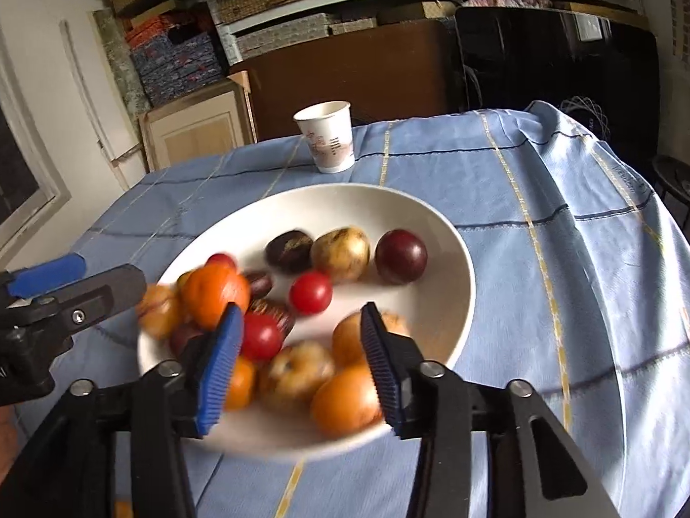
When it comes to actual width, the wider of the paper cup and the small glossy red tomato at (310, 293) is the paper cup.
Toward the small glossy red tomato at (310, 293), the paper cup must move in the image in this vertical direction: down.
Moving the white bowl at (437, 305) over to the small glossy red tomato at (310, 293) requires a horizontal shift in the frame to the left.
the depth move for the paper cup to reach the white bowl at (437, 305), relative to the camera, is closer
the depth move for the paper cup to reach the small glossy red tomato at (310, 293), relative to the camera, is closer
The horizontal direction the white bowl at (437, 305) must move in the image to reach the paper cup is left.
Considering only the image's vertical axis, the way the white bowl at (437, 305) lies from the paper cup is down.
